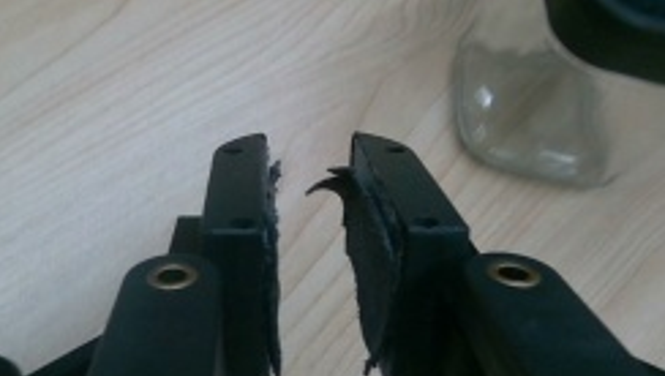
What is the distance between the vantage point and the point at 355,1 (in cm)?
27.9

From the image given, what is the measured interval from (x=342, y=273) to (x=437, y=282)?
0.13 metres

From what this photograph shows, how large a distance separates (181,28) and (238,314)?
0.19 meters

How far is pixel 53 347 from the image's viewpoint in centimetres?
17.3

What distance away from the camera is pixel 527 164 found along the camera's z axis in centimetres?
25.8

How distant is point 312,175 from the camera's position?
227mm

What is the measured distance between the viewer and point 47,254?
0.18 metres

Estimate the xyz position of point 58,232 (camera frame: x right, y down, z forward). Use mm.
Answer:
(-92, 15, 190)

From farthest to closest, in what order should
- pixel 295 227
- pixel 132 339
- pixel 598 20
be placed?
pixel 295 227, pixel 598 20, pixel 132 339

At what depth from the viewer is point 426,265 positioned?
83 mm

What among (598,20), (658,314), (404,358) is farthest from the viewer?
(658,314)

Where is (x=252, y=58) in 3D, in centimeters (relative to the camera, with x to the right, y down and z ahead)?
(-3.4, -5.4, 24.7)

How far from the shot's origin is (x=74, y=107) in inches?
8.40

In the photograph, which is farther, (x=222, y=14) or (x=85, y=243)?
(x=222, y=14)

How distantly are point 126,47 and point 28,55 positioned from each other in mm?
38

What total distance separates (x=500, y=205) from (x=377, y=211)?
0.16 metres

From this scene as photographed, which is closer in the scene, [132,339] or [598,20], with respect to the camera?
[132,339]

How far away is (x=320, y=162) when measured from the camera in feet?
0.76

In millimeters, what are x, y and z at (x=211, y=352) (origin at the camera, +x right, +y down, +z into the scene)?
(-13, 17, 61)

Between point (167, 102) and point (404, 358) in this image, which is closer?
point (404, 358)

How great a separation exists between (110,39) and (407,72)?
127 mm

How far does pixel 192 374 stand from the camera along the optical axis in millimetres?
58

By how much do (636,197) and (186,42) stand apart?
20.1 centimetres
